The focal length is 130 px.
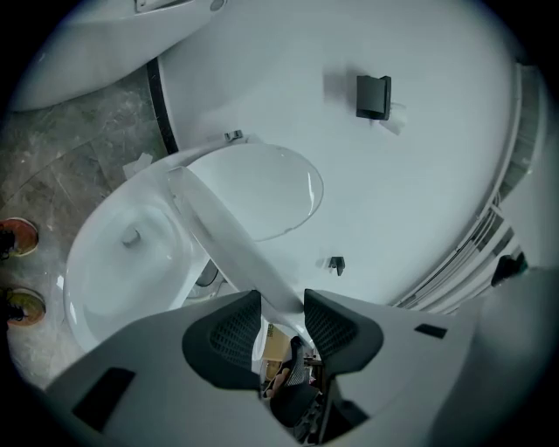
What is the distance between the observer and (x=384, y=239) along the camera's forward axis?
0.886m

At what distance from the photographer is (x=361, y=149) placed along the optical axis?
0.529 metres

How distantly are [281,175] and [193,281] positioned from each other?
444 mm

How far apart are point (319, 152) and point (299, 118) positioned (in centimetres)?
18.1

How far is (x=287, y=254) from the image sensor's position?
1106mm

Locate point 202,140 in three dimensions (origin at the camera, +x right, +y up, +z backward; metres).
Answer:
(-0.423, 0.455, -0.560)

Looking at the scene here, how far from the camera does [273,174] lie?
378 mm

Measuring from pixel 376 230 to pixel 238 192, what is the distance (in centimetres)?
94.3

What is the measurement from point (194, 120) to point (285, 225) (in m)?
0.706

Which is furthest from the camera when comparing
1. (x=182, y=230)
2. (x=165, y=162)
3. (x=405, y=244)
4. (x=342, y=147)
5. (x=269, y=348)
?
(x=269, y=348)

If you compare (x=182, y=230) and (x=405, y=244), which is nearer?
(x=182, y=230)

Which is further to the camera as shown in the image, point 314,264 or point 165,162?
point 314,264

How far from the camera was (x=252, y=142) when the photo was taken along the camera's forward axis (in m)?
0.315

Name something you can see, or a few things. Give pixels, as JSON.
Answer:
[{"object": "bowl", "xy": [123, 254]}, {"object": "seat", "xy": [219, 228]}]

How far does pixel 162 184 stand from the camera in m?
0.251

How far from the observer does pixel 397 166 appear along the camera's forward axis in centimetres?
53.7

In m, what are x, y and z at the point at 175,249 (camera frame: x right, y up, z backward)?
(-0.341, -0.073, -0.349)

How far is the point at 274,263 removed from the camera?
47.76 inches
